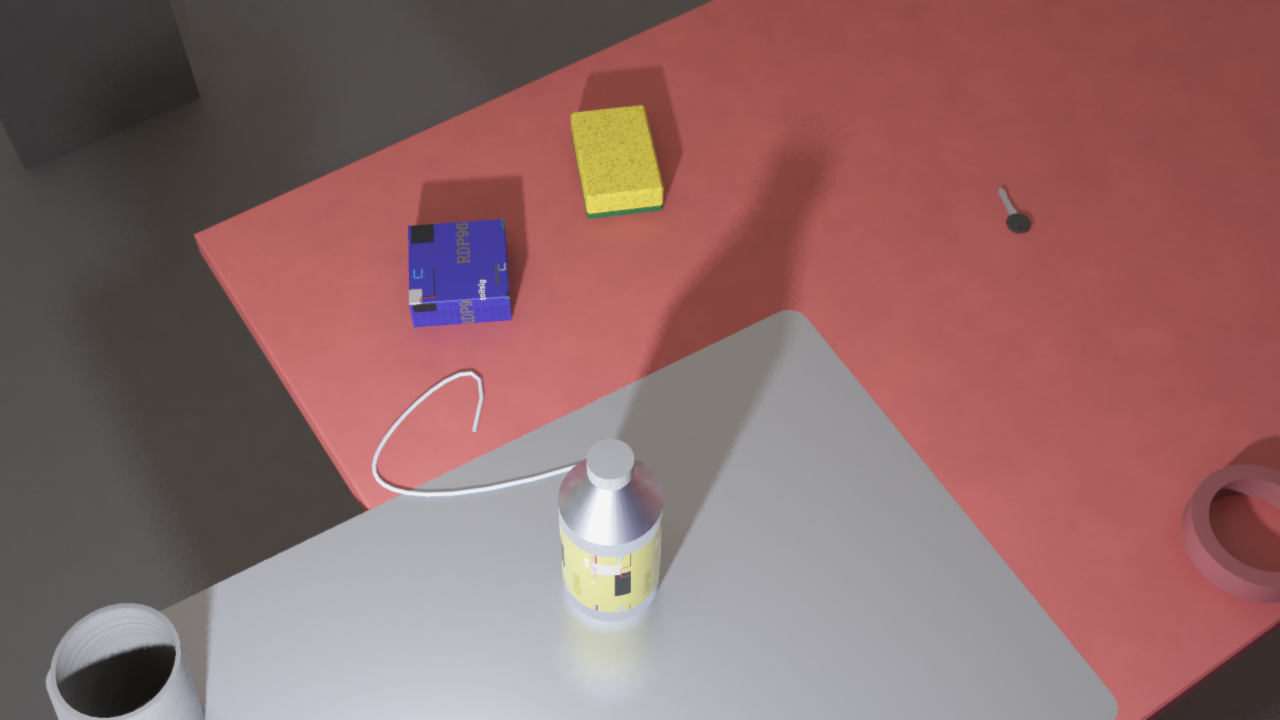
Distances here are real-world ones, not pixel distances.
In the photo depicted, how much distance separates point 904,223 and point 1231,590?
0.396 metres

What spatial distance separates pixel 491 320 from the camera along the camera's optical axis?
3.884ft

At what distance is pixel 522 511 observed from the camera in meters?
1.087

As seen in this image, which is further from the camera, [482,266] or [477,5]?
[477,5]

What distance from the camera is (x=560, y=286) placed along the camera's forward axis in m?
1.207

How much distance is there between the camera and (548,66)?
8.593 ft

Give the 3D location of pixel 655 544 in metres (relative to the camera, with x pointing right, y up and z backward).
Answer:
(0.010, -0.123, -0.979)

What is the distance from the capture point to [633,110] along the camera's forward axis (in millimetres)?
1283

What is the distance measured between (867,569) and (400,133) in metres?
1.658

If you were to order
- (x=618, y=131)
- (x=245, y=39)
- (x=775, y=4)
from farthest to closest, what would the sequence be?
1. (x=245, y=39)
2. (x=775, y=4)
3. (x=618, y=131)

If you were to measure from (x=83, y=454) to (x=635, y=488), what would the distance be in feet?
4.780

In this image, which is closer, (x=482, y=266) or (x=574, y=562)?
(x=574, y=562)

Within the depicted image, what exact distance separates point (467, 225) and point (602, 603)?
1.161 feet

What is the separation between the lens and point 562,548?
0.997 meters

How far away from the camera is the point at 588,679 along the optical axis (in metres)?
1.012

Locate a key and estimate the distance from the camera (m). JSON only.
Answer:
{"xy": [1014, 217], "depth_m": 1.252}

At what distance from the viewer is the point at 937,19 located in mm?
1396

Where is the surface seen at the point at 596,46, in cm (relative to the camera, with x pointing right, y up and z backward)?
(-7.8, 56.3, -265.0)
